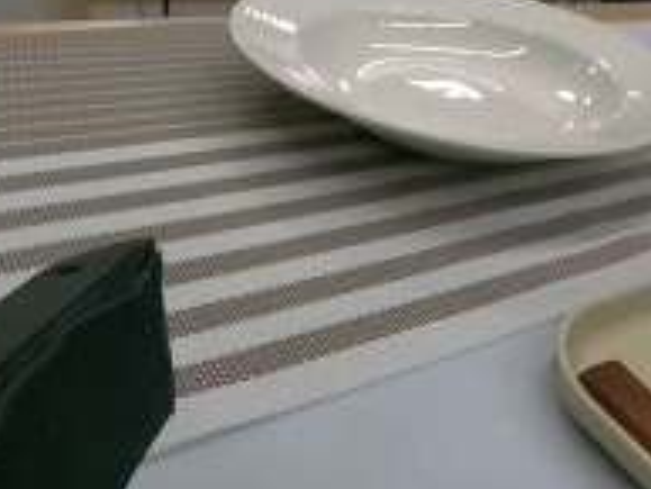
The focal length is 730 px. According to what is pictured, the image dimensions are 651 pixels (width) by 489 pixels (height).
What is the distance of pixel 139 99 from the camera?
339mm

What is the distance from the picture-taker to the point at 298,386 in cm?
19.8

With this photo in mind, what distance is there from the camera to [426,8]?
1.323 ft

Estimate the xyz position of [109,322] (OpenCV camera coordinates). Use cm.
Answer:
(-2.2, 0.8, 8.3)

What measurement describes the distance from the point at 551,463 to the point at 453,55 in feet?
0.884

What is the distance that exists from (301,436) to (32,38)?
28.6cm

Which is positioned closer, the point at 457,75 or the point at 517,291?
the point at 517,291

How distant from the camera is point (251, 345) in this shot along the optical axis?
0.210 meters

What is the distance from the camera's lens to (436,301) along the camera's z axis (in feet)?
0.762

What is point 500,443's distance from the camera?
0.184 metres

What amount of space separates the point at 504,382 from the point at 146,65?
0.816 feet

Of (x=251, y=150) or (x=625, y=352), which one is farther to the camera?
(x=251, y=150)

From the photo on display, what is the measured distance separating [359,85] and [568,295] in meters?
0.160

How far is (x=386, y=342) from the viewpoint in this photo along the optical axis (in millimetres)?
215

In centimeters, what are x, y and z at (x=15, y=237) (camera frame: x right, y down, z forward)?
(-9.4, -0.2, 24.5)

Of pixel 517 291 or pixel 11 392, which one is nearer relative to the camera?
pixel 11 392

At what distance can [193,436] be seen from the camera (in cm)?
18.3

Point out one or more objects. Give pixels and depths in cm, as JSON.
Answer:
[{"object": "plate", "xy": [463, 59], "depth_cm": 39.5}]
